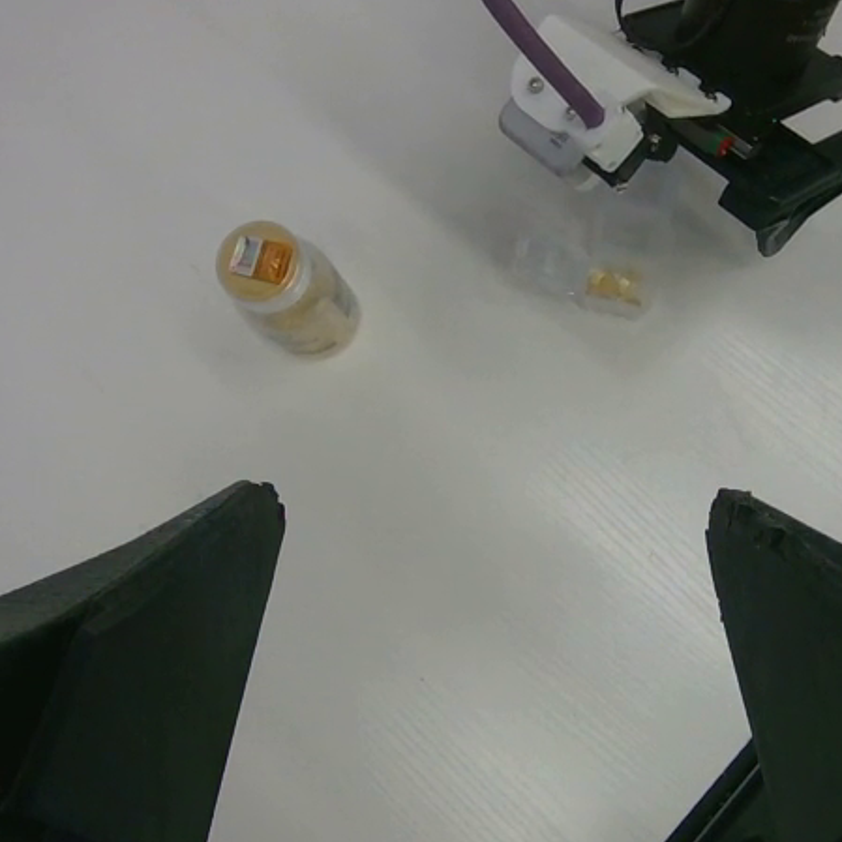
width of the amber vial:
4.7 cm
lens-to-amber vial distance:
33.1 cm
